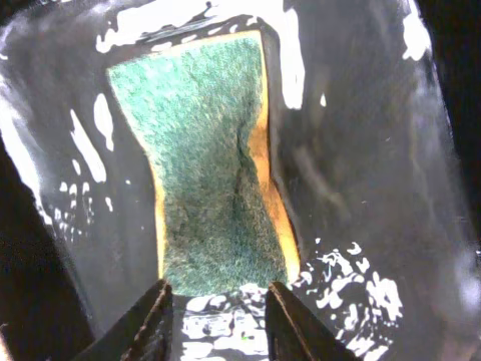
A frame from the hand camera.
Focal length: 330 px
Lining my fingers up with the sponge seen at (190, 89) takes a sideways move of 0.011 m left.
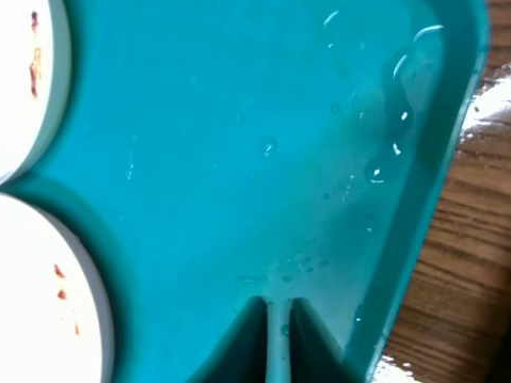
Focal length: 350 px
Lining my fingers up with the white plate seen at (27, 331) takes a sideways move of 0.177 m left.
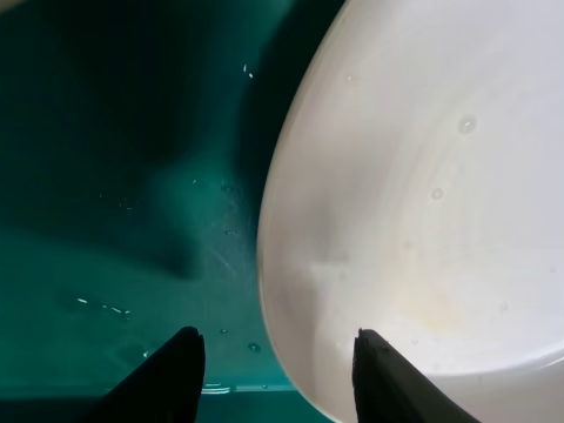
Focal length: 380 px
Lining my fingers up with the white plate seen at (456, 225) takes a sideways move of 0.056 m right.
